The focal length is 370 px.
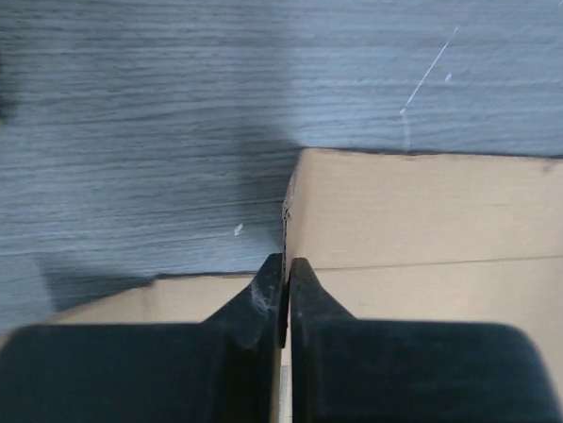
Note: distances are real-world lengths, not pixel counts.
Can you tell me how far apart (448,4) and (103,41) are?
0.129 m

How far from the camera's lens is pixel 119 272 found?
0.159m

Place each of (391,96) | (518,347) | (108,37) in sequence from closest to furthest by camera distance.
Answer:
(518,347)
(108,37)
(391,96)

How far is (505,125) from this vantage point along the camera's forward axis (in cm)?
16.9

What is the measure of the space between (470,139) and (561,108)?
49 millimetres

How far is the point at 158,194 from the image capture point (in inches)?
5.86

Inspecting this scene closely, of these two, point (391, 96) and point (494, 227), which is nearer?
point (391, 96)

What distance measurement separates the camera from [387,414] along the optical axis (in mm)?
30

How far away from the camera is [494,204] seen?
0.187 metres

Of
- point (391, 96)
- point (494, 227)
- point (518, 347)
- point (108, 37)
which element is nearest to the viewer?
point (518, 347)

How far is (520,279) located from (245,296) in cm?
19.1

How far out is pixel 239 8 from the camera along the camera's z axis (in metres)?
0.129

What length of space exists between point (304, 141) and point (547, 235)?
15.6 cm

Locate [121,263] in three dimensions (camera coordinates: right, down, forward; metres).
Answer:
(-0.068, 0.022, 0.157)

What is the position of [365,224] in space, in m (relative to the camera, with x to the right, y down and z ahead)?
(0.040, 0.006, 0.176)

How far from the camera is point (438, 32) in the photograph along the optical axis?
0.146 metres

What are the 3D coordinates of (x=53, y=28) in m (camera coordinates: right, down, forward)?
(-0.074, -0.059, 0.121)

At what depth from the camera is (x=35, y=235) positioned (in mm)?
145

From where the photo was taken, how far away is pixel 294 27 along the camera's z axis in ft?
0.443

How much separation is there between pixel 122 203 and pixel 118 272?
0.105 feet

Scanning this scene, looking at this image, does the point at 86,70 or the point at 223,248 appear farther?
the point at 223,248

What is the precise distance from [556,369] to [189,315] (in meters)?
0.267
